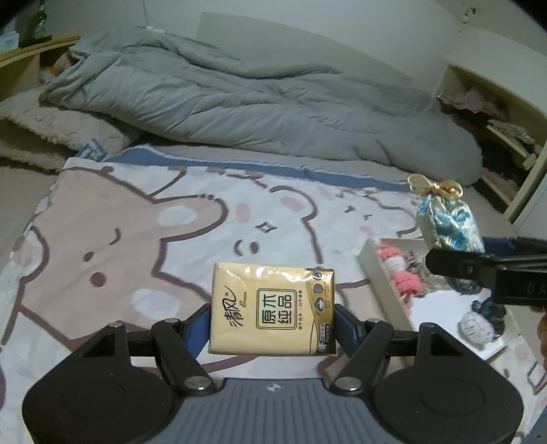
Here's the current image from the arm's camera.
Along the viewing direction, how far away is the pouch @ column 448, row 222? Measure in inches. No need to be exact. 6
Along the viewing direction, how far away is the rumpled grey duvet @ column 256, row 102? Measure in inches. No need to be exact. 27
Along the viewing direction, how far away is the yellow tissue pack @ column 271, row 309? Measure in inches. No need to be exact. 5
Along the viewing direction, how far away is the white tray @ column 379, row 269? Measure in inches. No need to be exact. 15
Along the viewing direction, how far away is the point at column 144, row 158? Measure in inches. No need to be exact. 18
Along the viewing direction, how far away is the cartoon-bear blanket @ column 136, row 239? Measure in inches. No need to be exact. 14
